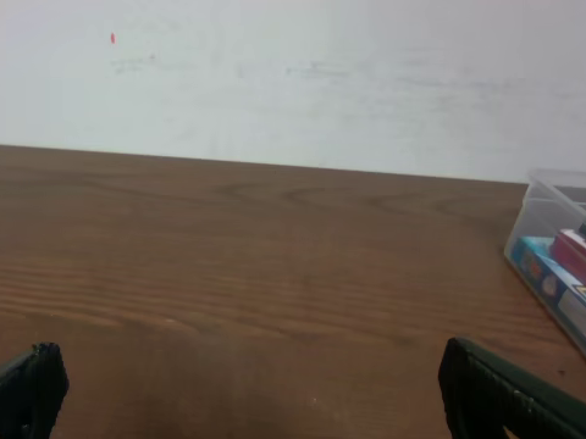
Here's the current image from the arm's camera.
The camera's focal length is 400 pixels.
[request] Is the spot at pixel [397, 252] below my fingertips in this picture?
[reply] no
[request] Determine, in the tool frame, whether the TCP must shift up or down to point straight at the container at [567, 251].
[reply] down
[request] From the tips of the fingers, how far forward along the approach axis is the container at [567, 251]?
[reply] 9.5 inches
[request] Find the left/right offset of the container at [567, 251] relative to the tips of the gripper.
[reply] right: 11.7 inches
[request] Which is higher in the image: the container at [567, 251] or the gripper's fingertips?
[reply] the container at [567, 251]
